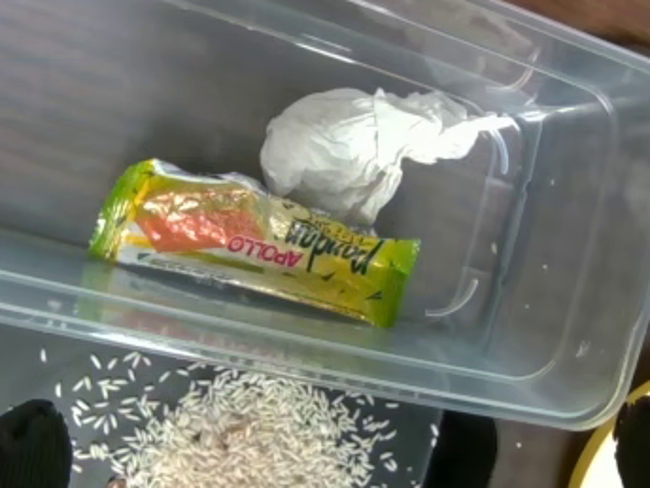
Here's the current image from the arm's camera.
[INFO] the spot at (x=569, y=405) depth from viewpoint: 0.216 meters
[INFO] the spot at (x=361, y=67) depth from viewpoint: 0.289 meters
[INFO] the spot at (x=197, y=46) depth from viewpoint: 0.274 meters
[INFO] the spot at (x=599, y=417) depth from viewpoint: 0.213 meters
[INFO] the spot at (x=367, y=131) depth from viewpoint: 0.258 meters
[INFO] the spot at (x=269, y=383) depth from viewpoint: 0.295 meters
